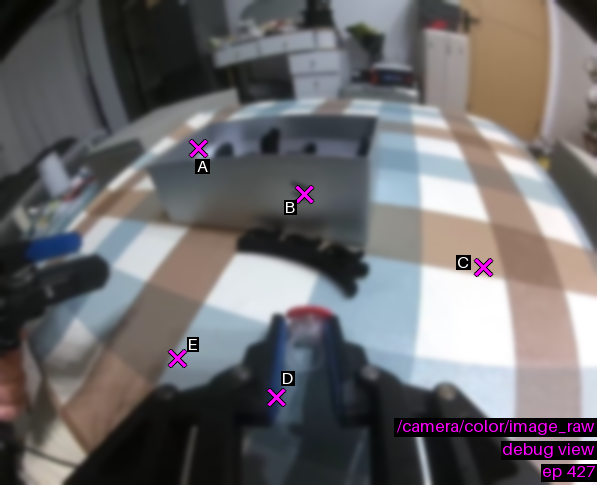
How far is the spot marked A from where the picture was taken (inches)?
Roughly 9.5 inches
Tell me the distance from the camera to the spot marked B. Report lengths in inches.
Roughly 6.1 inches
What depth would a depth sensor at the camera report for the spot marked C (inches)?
Roughly 5.5 inches
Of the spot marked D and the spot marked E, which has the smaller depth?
The spot marked D
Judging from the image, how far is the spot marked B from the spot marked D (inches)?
Roughly 4.6 inches
